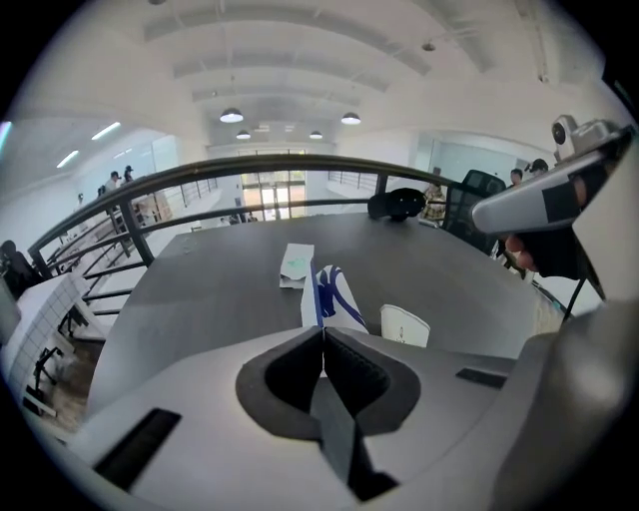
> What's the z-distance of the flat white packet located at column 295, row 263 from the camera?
About 32 cm
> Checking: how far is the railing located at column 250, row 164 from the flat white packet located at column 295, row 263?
About 53 cm
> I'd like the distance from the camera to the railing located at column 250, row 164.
About 56 cm
